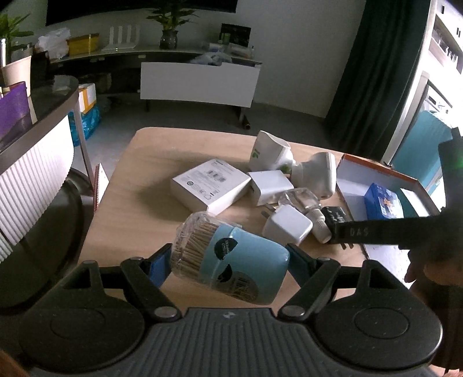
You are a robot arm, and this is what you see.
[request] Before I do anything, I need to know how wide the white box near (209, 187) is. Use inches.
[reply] 3.2 in, roughly.
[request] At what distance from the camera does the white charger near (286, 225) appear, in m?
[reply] Close to 0.206 m.
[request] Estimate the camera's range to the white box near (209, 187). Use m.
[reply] Depth: 0.229 m.
